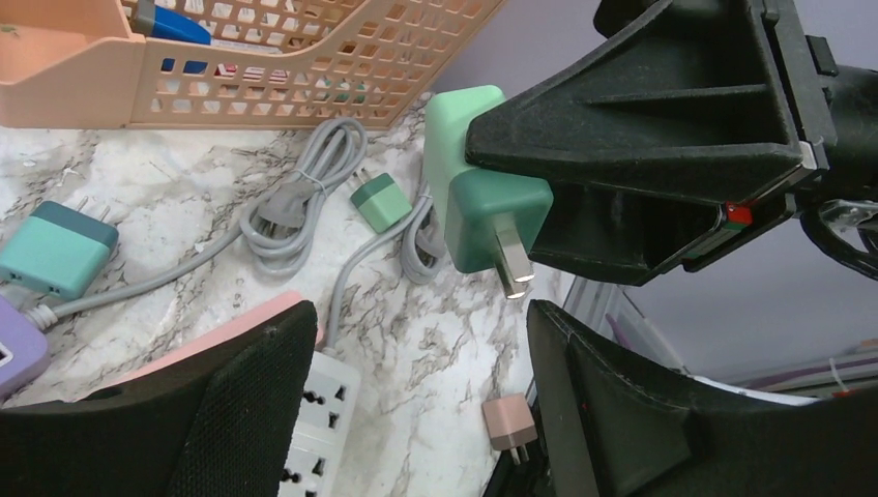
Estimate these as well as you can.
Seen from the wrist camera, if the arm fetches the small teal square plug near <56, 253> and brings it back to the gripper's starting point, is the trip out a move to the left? Yes.
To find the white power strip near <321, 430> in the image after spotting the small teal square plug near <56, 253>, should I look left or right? Right.
